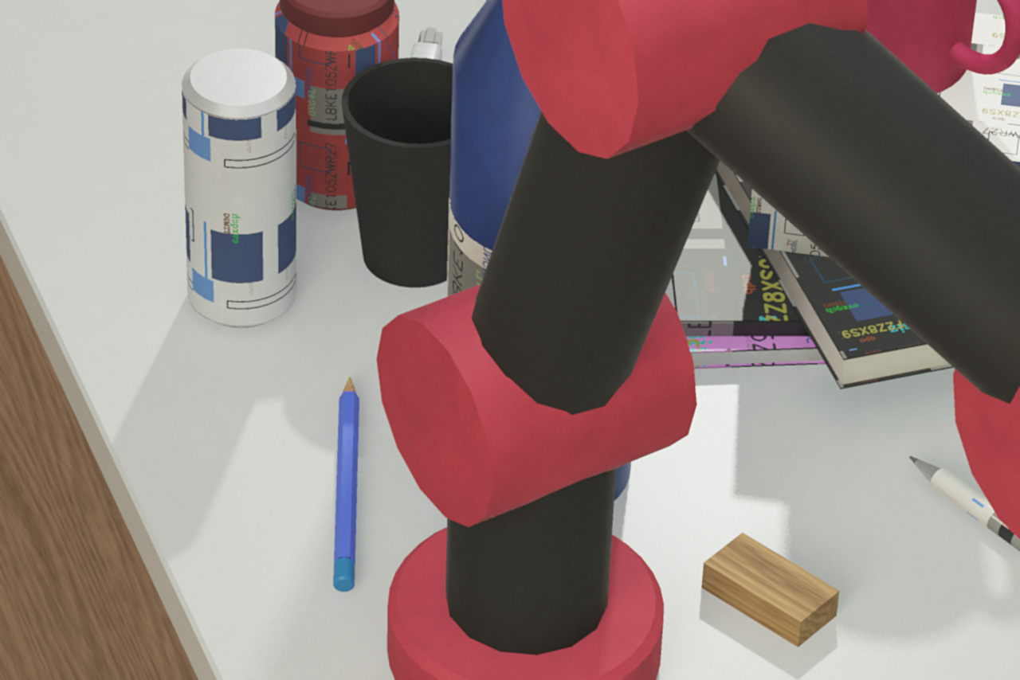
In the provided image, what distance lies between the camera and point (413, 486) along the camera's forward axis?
1.89m

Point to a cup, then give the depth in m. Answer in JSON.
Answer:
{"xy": [402, 167], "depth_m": 1.940}

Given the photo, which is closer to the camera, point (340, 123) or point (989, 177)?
point (989, 177)

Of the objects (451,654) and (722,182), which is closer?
(451,654)

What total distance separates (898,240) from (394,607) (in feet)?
1.27

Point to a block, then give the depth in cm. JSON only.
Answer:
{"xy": [770, 589], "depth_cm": 182.0}

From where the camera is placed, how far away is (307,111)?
6.563ft

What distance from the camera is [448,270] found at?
71.79 inches

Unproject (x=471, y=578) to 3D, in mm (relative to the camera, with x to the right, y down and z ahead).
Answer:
(-16, 102, 1740)

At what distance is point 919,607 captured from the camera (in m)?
1.84

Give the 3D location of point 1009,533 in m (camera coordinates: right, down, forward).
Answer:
(0.228, 0.089, 1.863)

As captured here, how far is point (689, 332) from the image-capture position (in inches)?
77.10

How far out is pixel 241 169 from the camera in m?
1.91

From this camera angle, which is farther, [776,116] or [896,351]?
[896,351]

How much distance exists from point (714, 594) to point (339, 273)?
28.5cm

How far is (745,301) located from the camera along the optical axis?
1967mm

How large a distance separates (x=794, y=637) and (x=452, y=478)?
21.1 cm

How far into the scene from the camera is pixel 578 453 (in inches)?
65.74

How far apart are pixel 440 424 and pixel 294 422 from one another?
25.4cm
